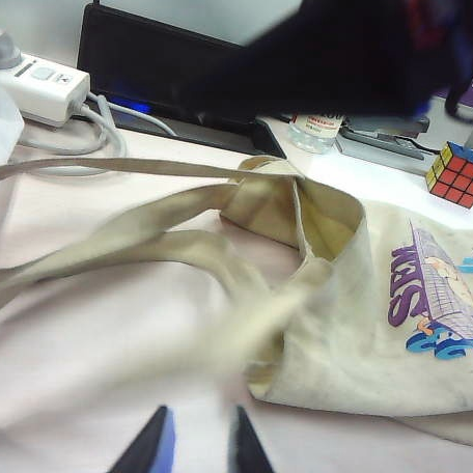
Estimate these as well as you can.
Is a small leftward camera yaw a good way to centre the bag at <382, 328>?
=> no
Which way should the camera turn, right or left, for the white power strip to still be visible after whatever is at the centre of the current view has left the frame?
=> left
